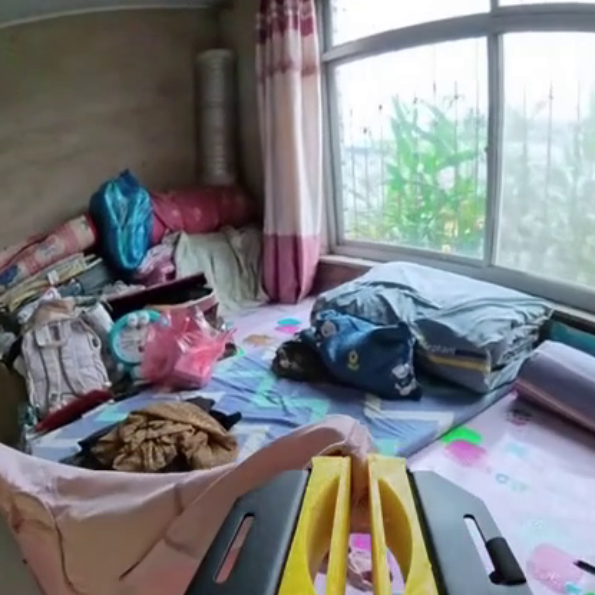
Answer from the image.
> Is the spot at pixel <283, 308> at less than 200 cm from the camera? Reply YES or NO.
NO
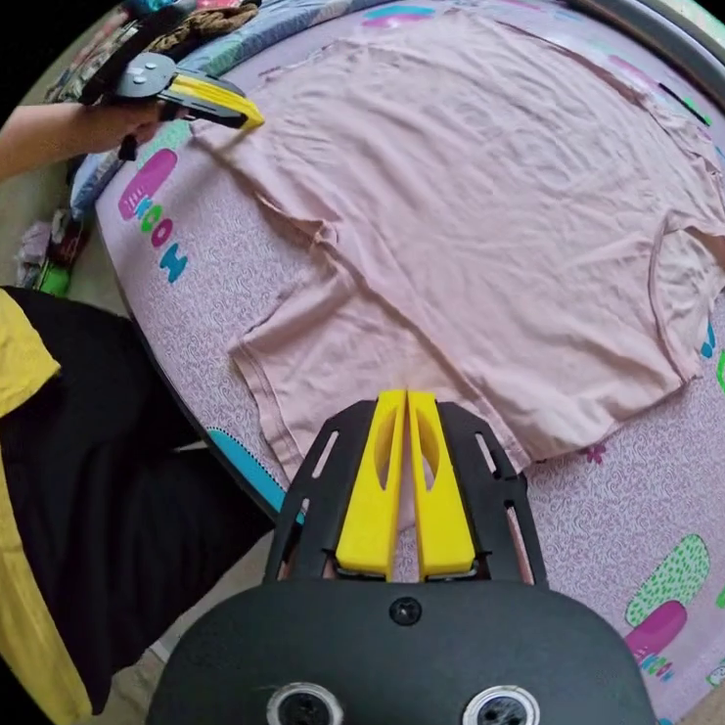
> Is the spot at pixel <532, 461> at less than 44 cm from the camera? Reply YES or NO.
YES
